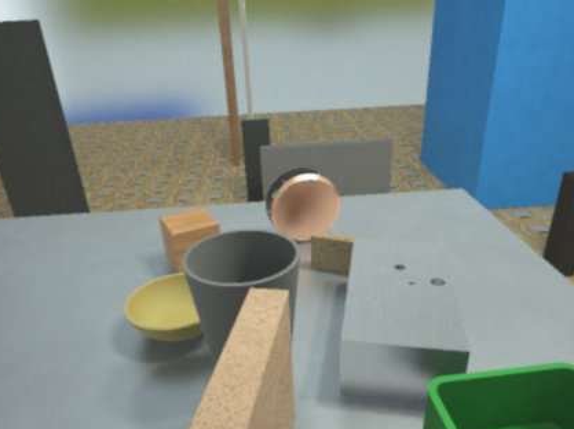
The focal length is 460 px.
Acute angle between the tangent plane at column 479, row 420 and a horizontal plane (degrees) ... 90
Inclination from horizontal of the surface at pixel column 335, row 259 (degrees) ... 90
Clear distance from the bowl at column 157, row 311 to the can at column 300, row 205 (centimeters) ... 12.2
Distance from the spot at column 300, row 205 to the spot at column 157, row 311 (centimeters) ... 20.1
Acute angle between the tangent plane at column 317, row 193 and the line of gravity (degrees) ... 0
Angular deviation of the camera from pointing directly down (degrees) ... 66
